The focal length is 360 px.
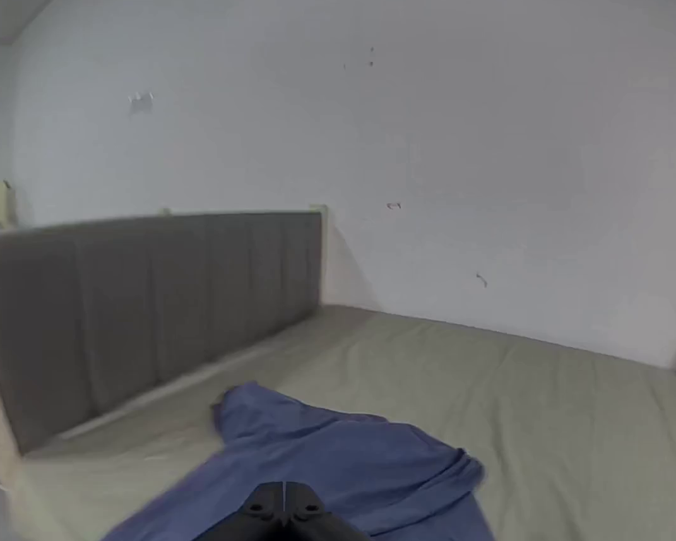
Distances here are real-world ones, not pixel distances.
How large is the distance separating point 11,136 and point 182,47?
2254 mm

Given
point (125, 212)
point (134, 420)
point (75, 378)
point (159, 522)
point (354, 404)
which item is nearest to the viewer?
point (159, 522)

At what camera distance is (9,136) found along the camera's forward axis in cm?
222.8

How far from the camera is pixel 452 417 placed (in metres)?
0.612

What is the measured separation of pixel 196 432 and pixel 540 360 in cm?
92.6

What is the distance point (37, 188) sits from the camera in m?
2.072

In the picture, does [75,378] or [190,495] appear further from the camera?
[75,378]

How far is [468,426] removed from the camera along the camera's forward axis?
0.586 metres

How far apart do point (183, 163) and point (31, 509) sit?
1.574 meters

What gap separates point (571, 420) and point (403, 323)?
0.660m

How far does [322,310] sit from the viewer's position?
129.5cm

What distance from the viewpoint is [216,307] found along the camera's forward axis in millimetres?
787

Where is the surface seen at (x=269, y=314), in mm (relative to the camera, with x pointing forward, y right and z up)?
(1004, -196, -123)

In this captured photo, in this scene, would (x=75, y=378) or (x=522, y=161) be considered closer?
(x=75, y=378)

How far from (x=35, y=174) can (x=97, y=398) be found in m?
2.665

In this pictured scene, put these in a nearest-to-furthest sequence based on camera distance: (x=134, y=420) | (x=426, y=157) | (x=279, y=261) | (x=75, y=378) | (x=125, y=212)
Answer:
(x=75, y=378), (x=134, y=420), (x=279, y=261), (x=426, y=157), (x=125, y=212)

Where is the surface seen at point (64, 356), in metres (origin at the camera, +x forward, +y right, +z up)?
(0.430, -0.419, -0.119)

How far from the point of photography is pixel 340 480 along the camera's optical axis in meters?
0.428

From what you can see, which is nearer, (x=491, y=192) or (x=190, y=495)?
(x=190, y=495)

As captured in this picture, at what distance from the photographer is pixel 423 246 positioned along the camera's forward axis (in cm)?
125.6

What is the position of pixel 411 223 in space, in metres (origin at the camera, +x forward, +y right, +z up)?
(1.261, 0.260, 0.168)

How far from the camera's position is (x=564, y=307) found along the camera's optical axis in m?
1.085

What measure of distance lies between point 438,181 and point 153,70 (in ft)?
5.001
